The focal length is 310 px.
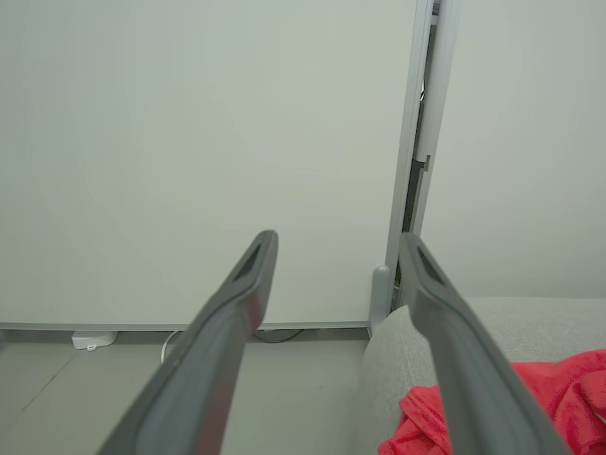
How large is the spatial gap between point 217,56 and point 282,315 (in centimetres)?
56.7

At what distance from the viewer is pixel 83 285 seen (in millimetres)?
743

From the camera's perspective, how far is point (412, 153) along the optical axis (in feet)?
1.977

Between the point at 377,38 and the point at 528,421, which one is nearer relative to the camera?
the point at 528,421

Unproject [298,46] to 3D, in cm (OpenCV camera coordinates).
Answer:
(-0.9, -31.5, 53.4)

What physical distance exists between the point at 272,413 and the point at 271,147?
541 millimetres

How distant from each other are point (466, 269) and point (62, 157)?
2.910ft

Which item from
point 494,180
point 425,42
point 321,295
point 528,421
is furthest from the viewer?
point 321,295

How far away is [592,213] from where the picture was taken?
0.619m

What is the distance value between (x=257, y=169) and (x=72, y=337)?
65.1 centimetres

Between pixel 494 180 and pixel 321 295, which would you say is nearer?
pixel 494 180

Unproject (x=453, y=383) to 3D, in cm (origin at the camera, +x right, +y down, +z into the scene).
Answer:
(3.2, 3.4, 6.2)

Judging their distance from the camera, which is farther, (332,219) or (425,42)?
(332,219)

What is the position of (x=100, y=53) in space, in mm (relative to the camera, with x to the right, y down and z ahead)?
(-346, -298, 551)

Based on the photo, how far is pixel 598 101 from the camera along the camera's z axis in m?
0.524

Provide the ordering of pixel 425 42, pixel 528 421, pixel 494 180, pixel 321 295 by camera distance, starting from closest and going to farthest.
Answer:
pixel 528 421
pixel 425 42
pixel 494 180
pixel 321 295

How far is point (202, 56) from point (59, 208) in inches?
16.73

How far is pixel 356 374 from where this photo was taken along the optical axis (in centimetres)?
72.3

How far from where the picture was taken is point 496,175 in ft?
1.985

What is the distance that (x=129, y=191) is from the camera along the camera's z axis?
2.133 feet

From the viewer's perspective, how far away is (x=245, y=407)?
2.172ft

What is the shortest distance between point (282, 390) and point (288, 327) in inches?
5.64

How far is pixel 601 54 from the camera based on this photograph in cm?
49.1
